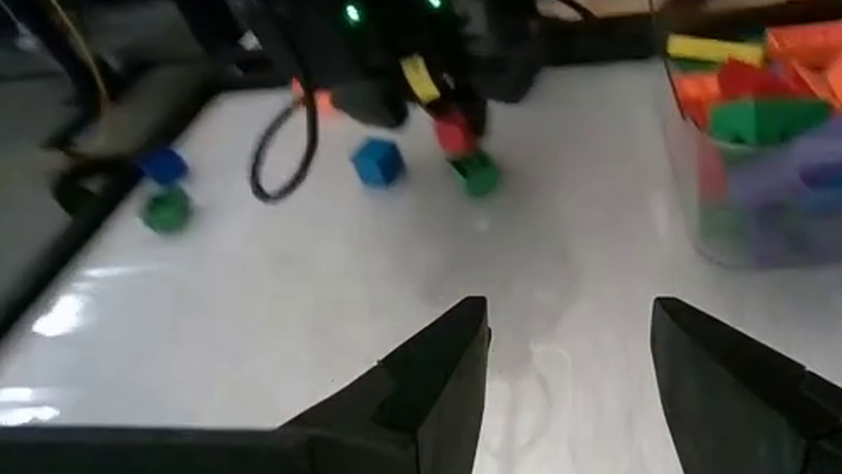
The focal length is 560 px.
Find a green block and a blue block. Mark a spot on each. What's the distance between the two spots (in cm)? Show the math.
Green block: pixel (478, 173), depth ≈ 44.2 cm
Blue block: pixel (375, 159), depth ≈ 46.0 cm
Offset across the image ≈ 8.7 cm
Depth offset = 46.0 − 44.2 = 1.8 cm
Distance = √(offset across the image² + depth offset²) = √(8.7² + 1.8²) = 8.9 cm
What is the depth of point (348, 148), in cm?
53.3
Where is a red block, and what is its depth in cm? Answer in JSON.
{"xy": [450, 129], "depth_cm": 42.7}
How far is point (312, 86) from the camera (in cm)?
32.0
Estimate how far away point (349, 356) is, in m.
0.364
